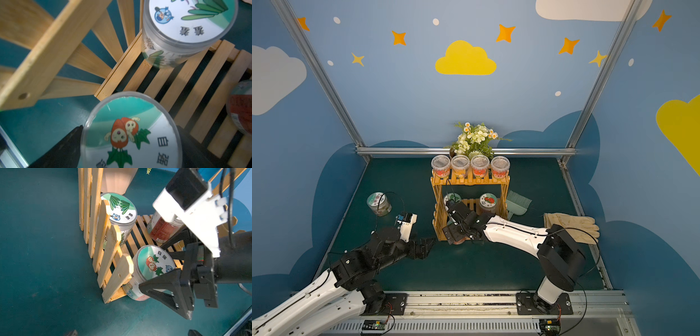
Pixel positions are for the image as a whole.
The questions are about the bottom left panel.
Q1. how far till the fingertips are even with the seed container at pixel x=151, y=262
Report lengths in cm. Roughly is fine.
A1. 11 centimeters

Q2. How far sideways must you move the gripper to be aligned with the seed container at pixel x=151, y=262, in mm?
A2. Right: 32 millimeters

